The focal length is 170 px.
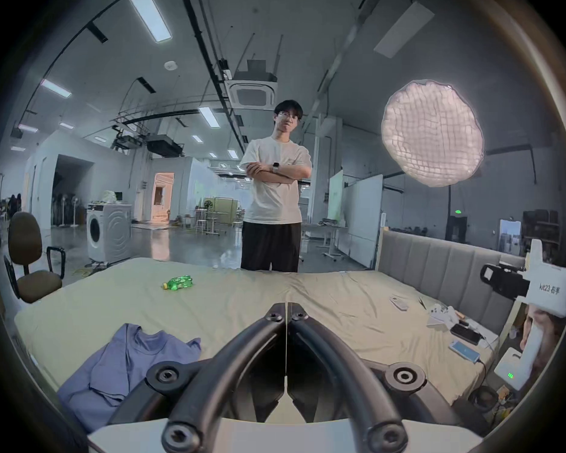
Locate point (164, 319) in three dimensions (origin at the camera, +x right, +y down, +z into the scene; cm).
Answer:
(-42.9, 33.4, 46.9)

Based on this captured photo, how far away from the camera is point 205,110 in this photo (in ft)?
11.657

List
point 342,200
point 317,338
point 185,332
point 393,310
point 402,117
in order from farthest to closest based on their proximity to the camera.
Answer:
point 342,200 > point 402,117 > point 393,310 > point 185,332 > point 317,338

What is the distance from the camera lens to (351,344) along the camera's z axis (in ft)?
1.510

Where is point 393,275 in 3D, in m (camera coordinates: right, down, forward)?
(0.831, 0.368, 1.091)

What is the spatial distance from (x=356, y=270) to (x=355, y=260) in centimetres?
61.5

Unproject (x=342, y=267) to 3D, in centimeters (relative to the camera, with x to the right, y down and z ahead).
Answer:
(115.0, 78.3, 313.5)

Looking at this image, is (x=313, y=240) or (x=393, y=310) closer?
(x=393, y=310)

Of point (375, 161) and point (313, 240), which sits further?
point (375, 161)

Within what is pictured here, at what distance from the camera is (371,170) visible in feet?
22.709

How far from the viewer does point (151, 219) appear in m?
6.067

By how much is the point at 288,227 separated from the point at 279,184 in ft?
0.910

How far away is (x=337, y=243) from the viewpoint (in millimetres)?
4706

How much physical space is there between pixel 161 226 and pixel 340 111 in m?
8.126

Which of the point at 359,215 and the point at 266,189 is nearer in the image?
the point at 266,189

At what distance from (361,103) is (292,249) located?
20.170 ft

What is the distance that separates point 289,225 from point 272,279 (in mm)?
354

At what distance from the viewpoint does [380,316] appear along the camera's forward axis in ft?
2.055

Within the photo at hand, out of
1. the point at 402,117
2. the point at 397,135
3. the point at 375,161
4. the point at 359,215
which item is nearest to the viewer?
the point at 402,117

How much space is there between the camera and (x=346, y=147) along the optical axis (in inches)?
259.71

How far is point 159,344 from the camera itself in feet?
1.087

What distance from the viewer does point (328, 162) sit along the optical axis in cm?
622.1

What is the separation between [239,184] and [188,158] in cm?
262.3
